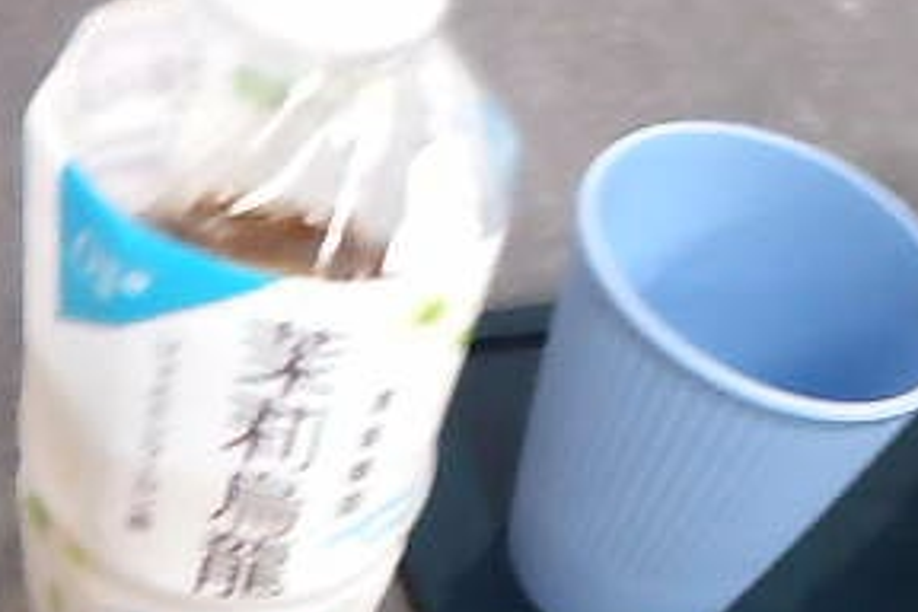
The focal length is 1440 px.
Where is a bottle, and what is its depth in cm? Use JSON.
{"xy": [266, 160], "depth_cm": 17.1}
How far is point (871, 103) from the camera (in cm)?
55.9
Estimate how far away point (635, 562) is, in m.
0.32
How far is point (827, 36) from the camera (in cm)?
58.3
